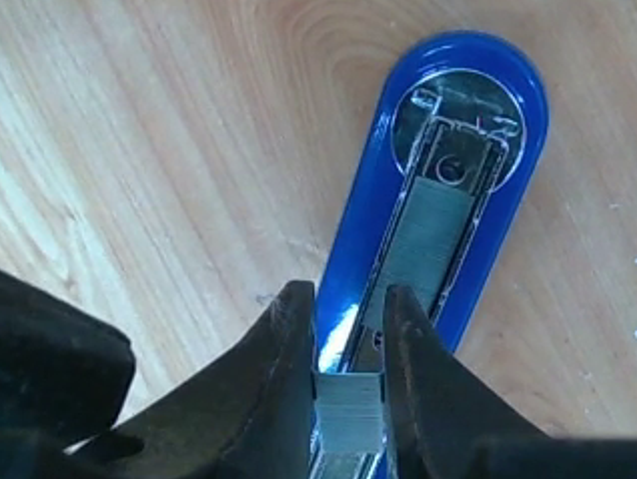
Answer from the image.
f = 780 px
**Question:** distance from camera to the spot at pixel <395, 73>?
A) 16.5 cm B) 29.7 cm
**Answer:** A) 16.5 cm

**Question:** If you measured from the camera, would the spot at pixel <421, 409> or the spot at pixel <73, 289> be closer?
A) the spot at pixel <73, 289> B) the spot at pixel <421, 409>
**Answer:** B) the spot at pixel <421, 409>

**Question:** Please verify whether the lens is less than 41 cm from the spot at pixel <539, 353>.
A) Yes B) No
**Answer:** A) Yes

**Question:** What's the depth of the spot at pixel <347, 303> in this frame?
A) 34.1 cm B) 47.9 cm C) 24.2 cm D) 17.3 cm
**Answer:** D) 17.3 cm

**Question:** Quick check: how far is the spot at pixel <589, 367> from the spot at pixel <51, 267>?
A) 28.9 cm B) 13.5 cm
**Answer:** B) 13.5 cm

